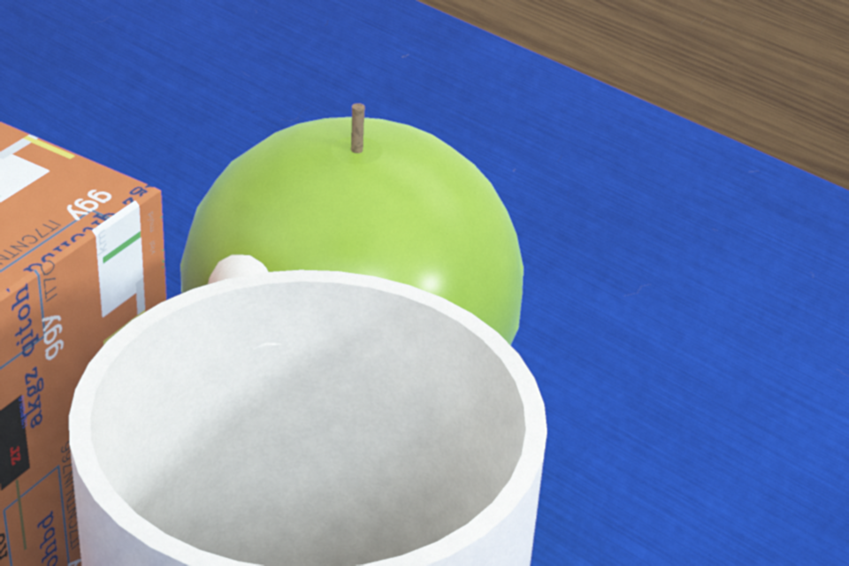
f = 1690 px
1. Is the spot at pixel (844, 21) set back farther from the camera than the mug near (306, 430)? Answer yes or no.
Yes
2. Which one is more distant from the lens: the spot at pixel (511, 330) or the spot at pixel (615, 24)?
The spot at pixel (615, 24)
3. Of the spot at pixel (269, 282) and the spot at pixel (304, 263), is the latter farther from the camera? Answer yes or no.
Yes
